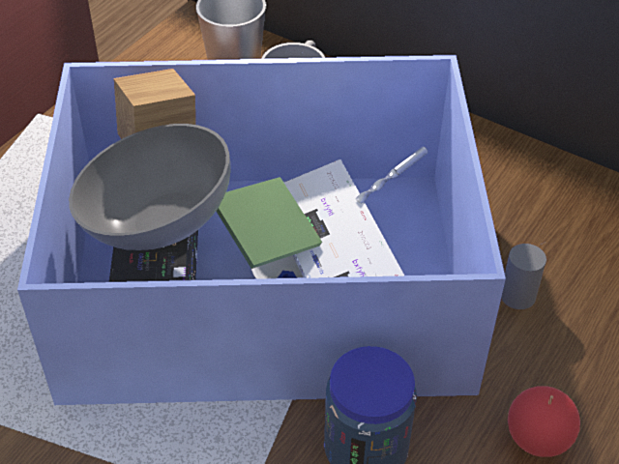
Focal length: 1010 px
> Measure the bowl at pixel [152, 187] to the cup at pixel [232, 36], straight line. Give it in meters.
about 0.285 metres
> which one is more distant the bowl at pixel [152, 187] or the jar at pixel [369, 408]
the bowl
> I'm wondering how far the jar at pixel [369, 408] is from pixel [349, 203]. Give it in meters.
about 0.268 metres
